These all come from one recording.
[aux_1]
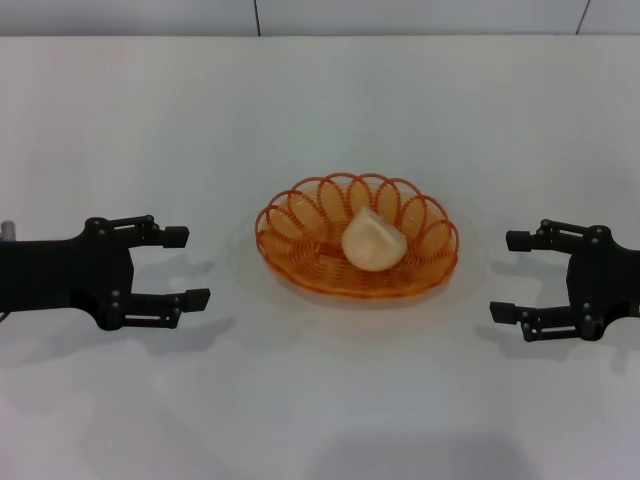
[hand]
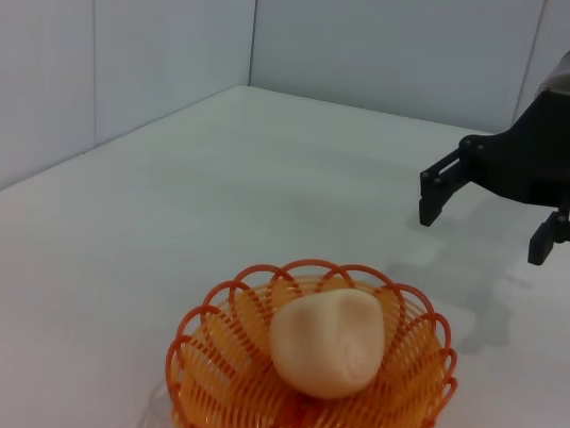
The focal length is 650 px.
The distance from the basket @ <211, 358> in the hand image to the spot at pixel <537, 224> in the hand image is 0.410 m.
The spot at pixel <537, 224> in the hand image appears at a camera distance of 0.628 m.
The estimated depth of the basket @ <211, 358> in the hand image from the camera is 0.332 m.
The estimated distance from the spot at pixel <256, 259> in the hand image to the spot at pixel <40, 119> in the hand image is 0.238 m.
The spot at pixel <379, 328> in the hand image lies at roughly 0.343 m from the camera.
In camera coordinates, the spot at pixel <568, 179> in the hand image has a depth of 0.395 m.
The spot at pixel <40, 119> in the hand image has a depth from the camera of 0.566 m.
